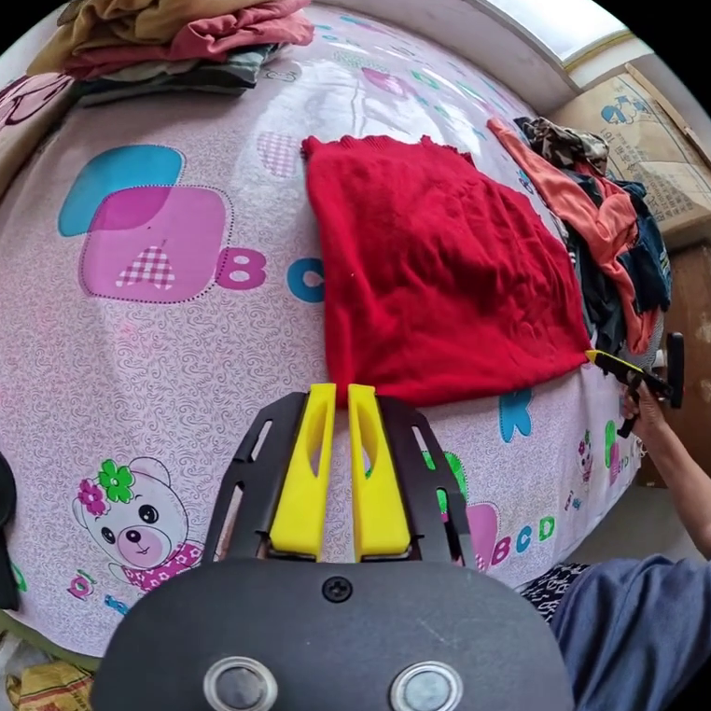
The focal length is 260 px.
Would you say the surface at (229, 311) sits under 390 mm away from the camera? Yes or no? Yes.
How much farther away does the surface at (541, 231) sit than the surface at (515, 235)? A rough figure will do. 77 mm.
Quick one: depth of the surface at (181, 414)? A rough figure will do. 171 mm.
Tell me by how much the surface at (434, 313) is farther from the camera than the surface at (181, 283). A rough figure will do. 48 mm.
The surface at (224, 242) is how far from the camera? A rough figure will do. 211 mm.
